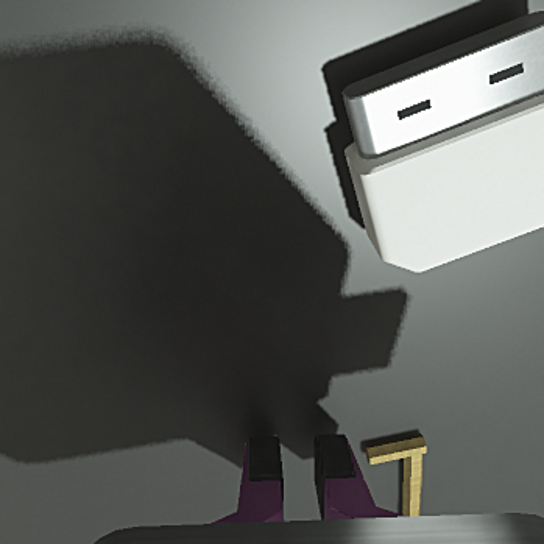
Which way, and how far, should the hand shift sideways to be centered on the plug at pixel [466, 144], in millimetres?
Right 24 millimetres
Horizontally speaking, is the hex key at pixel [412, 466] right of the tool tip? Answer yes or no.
Yes
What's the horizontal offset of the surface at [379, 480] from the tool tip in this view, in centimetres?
Right 2.3 centimetres
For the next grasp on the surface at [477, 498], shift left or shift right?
Right
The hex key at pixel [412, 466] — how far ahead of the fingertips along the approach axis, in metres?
0.005 metres
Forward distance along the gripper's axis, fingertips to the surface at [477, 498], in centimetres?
1.9 centimetres
